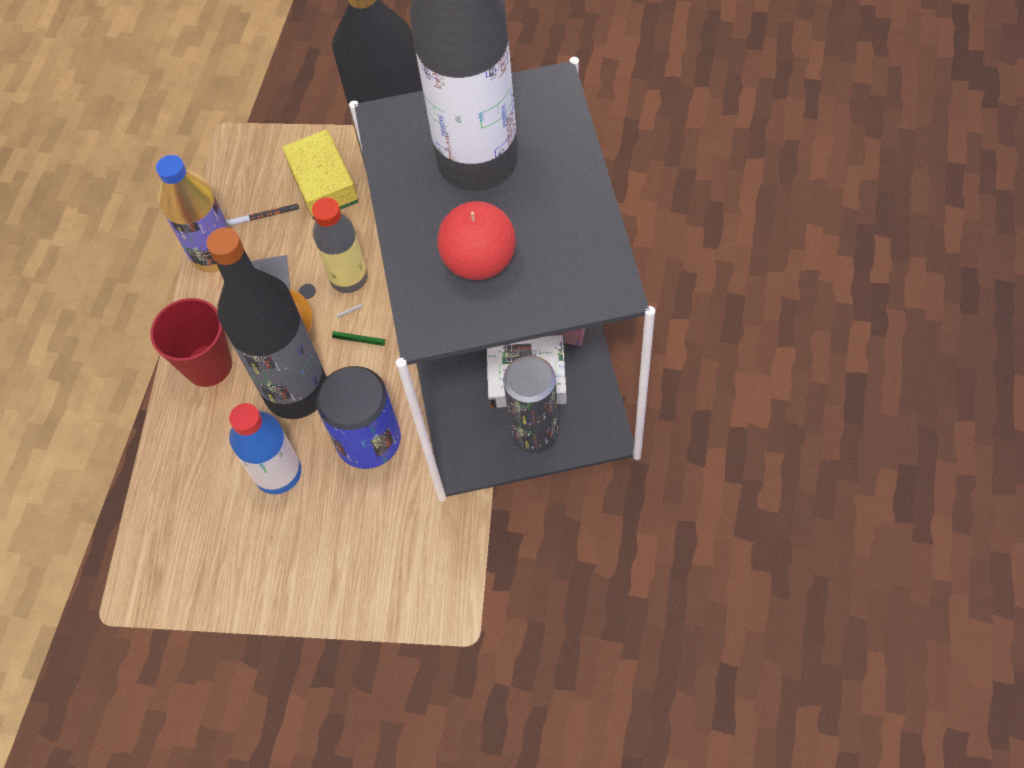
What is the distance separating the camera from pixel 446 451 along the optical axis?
4.222 ft

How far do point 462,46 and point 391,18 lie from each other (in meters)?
0.362

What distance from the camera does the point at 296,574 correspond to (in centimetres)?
124.0

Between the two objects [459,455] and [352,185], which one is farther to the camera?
[352,185]

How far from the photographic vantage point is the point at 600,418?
1294 millimetres

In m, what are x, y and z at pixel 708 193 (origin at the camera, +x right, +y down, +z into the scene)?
(0.240, -0.233, 1.432)

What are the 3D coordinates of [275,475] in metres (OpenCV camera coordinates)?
(-0.251, 0.097, 1.242)

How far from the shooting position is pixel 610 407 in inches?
51.17

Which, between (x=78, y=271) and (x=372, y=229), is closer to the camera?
(x=372, y=229)

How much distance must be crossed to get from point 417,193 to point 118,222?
4.874 ft

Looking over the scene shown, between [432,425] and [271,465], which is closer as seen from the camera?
[271,465]

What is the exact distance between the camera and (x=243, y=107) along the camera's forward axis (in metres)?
2.489

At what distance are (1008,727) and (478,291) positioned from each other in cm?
66.1

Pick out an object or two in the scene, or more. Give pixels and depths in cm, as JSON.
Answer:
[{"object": "bottle", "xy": [338, 247], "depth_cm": 131.3}]

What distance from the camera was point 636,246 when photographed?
4.604 feet

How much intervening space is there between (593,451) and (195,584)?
448 mm

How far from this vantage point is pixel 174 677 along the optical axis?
119.8 centimetres

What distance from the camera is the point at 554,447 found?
128.2 cm
